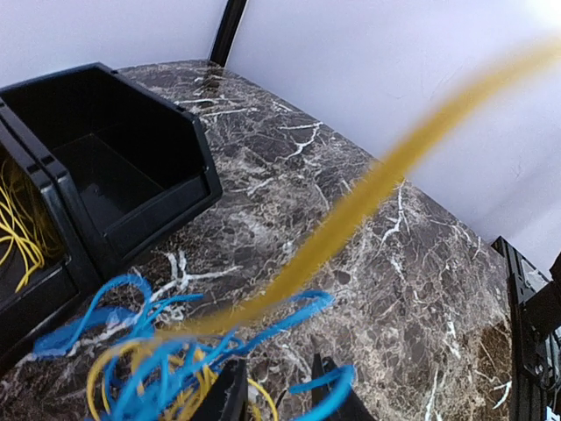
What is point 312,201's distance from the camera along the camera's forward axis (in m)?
0.326

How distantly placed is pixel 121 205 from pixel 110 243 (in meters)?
0.082

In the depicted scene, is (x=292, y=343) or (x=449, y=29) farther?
(x=449, y=29)

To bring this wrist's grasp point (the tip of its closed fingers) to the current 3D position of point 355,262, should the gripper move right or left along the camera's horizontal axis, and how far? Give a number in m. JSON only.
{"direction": "right", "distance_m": 0.076}

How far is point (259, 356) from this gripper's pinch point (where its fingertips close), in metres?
0.097

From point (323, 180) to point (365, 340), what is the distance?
0.206 m

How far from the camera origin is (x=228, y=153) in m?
0.335

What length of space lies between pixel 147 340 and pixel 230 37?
0.654 meters

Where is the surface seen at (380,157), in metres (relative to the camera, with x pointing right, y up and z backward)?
(0.210, 0.105, -0.554)

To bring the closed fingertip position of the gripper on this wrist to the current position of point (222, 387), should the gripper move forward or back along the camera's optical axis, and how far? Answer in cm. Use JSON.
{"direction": "back", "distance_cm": 1.9}

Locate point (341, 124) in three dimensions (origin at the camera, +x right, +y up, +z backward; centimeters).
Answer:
(13.6, 17.3, -57.3)

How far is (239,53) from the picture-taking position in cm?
62.6

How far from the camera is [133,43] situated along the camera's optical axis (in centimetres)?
44.5

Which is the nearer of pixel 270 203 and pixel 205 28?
pixel 270 203

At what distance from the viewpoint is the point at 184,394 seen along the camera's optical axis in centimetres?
14.3

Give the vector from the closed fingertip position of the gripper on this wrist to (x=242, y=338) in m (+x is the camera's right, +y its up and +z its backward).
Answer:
(-0.023, -0.029, -0.093)

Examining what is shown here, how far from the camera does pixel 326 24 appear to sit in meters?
0.498

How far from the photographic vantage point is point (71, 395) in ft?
0.387

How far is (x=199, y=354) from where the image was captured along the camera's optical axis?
0.163m

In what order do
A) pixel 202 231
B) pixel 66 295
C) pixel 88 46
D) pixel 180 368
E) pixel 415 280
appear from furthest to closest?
pixel 88 46 > pixel 415 280 > pixel 202 231 > pixel 180 368 > pixel 66 295

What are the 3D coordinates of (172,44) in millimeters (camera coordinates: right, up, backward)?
(-204, 338, -521)

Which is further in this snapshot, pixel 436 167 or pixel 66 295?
pixel 436 167

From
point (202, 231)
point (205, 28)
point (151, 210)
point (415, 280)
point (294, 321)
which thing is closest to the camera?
point (151, 210)

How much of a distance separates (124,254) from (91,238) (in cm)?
2.7

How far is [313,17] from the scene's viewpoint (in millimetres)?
504

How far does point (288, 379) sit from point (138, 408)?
0.313 ft

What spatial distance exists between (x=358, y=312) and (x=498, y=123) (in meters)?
0.431
